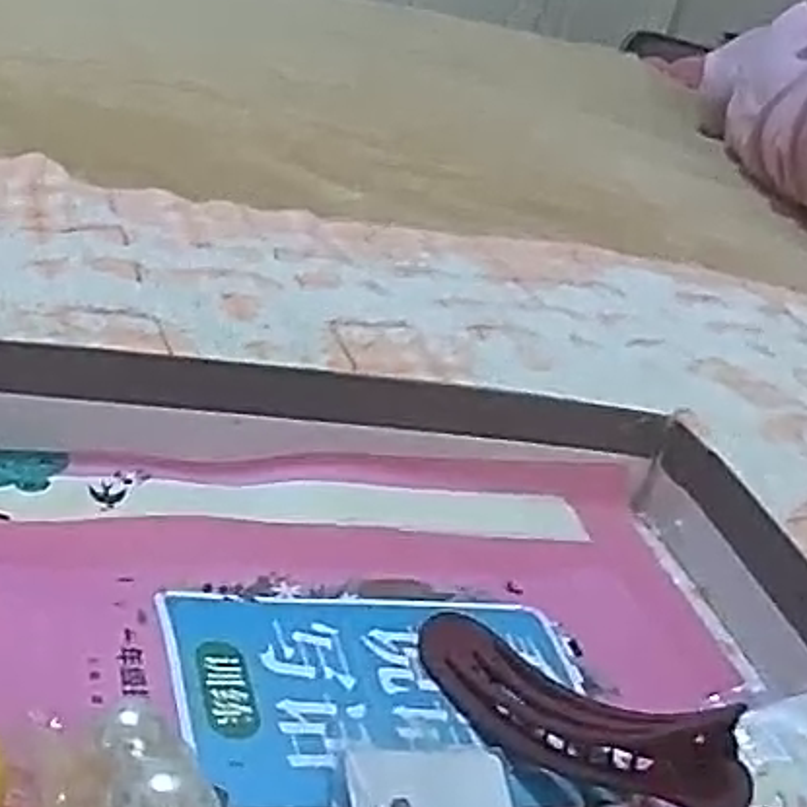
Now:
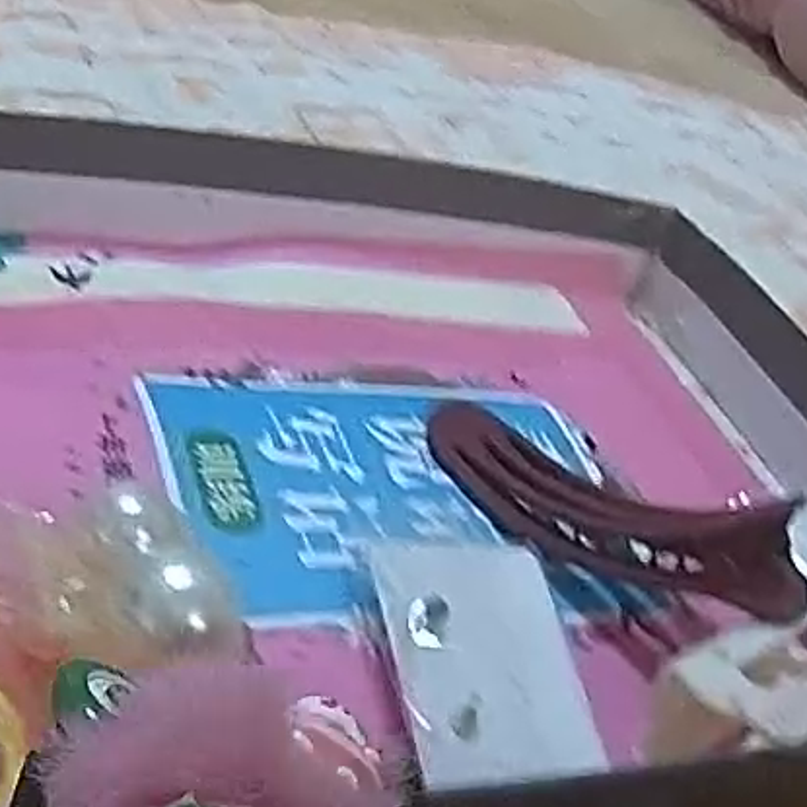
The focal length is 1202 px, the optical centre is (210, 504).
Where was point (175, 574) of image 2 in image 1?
[161, 780]
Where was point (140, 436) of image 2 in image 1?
[156, 649]
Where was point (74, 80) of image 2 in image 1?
[126, 297]
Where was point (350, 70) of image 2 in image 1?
[389, 279]
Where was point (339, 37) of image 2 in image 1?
[382, 243]
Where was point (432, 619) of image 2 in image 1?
out of view
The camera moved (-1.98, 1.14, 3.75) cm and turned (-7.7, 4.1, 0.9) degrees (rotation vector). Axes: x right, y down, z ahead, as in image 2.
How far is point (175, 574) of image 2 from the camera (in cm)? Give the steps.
Match in image 1: (161, 780)
Lens distortion: small
With the camera's turn undone = (161, 780) rotated by (7.7, -4.1, -0.9) degrees = (79, 616)
Disparity in x = 79 - 175 = -96 px
Pixels from centre = 79 - 210 = -131 px
Depth = (focal length · move right - pixels from centre · move ahead) / disparity = (1202 · (-1.98) - (-131) · 3.75) / (-96) = (-2379.96 - (-491.25)) / (-96) = -1888.71 / (-96) = 19.7 cm
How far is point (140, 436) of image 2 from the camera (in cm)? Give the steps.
Match in image 1: (156, 649)
Lens distortion: small
With the camera's turn undone = (156, 649) rotated by (7.7, -4.1, -0.9) degrees = (71, 489)
Disparity in x = 71 - 140 = -69 px
Pixels from centre = 71 - 210 = -139 px
Depth = (focal length · move right - pixels from centre · move ahead) / disparity = (1202 · (-1.98) - (-139) · 3.75) / (-69) = (-2379.96 - (-521.25)) / (-69) = -1858.71 / (-69) = 26.9 cm
